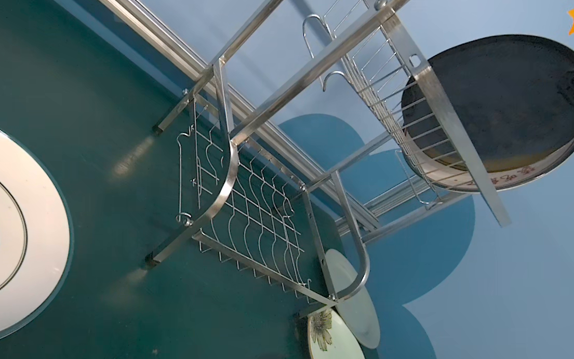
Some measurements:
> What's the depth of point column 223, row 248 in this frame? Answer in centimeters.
40.6
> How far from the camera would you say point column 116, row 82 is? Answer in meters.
0.485
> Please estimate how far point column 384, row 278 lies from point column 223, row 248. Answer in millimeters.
648
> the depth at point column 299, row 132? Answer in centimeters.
77.7
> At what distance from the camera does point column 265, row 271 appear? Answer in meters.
0.456
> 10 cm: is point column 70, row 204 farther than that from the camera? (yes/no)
Yes
